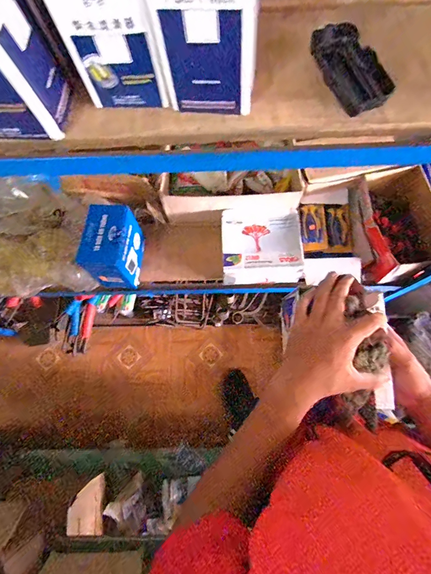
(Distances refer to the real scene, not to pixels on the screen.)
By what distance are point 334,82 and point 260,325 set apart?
1.131m

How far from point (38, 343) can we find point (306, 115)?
5.155 ft

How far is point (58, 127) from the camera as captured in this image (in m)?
0.338

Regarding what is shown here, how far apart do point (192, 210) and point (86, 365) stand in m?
1.032

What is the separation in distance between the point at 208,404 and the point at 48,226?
1.041 meters

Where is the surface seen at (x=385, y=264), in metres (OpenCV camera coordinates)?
(0.432, -0.058, 0.795)

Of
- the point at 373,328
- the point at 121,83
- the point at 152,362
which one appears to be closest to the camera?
the point at 121,83

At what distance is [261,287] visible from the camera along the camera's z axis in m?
0.847

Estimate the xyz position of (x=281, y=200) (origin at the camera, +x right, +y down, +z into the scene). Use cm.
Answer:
(16.8, -22.3, 80.2)

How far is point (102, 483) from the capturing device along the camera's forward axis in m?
1.173

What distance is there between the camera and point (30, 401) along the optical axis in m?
1.284

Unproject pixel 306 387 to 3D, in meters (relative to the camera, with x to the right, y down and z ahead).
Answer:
(0.121, 0.134, 0.415)

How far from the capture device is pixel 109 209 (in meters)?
0.750

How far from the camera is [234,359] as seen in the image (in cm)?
153.4

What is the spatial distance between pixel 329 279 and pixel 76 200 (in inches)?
28.35

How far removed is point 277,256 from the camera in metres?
0.772

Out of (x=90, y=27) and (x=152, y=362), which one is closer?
(x=90, y=27)

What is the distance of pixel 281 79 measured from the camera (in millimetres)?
367

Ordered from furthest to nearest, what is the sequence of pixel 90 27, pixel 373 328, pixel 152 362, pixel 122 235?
pixel 152 362 → pixel 122 235 → pixel 373 328 → pixel 90 27

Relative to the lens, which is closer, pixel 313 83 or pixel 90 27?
pixel 90 27

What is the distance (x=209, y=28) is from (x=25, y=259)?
2.398ft

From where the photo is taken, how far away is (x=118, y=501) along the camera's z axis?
3.836ft

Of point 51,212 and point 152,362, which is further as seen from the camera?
point 152,362
